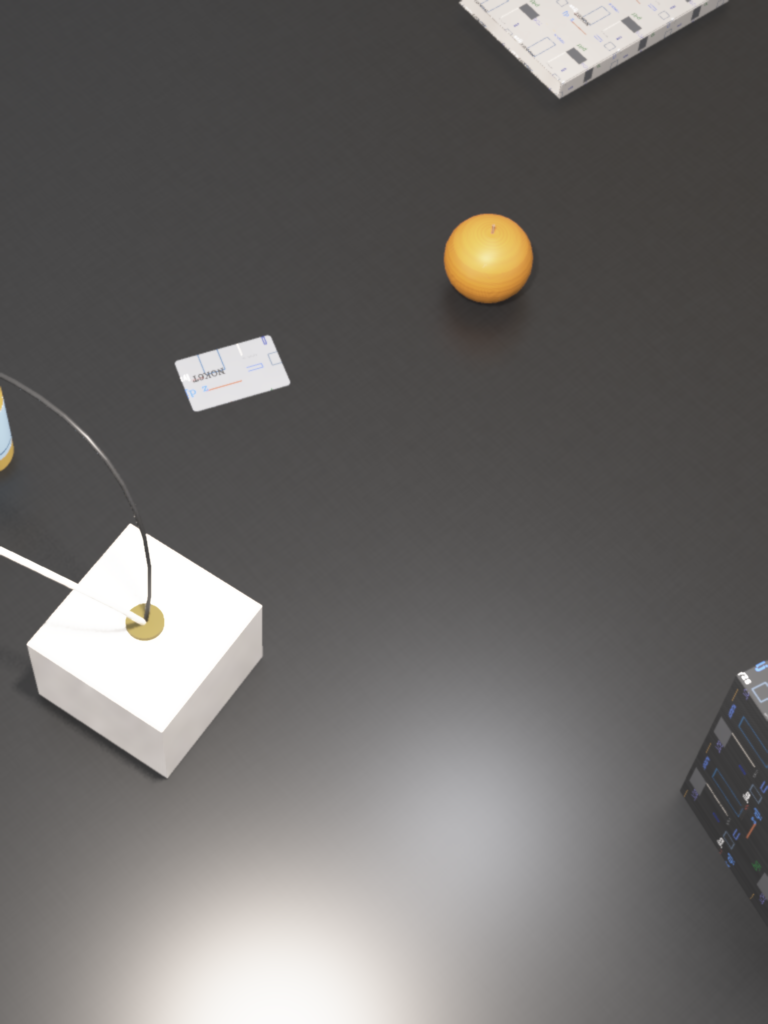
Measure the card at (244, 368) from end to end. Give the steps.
Real size ≈ 8.5 cm
Edges: (184, 386), (279, 359)
Size in pixels = √((279 − 184)² + (386 − 359)²) = 99 px
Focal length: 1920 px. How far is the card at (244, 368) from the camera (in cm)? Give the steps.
Distance from the camera = focal length × real size ÷ size in pixels = 1920 × 8.5 ÷ 99 = 164.8 cm
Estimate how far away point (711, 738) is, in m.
1.362
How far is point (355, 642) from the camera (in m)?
1.508
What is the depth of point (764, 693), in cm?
127.4
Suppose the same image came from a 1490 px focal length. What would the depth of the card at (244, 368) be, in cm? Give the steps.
Distance from the camera = focal length × real size ÷ size in pixels = 1490 × 8.5 ÷ 99 = 127.9 cm
